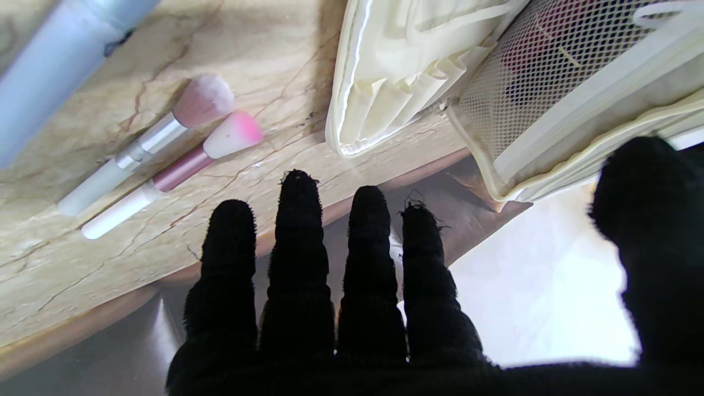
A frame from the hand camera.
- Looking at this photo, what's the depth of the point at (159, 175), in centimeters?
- 17.8 centimeters
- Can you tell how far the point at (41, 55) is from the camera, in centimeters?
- 8.2 centimeters
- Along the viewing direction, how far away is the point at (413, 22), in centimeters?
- 16.6 centimeters
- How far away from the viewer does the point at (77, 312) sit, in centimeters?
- 39.0 centimeters
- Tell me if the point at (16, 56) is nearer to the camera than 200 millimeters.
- yep
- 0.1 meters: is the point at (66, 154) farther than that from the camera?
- yep
